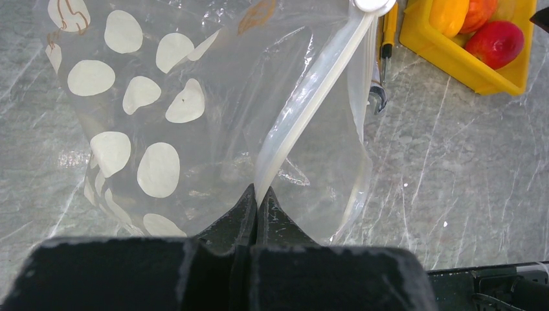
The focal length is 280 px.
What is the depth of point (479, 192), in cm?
50.1
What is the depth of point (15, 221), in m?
0.260
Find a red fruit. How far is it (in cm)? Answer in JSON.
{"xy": [494, 45], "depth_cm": 45.9}
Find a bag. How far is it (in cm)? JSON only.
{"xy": [199, 79], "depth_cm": 32.4}
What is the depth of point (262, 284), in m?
0.031
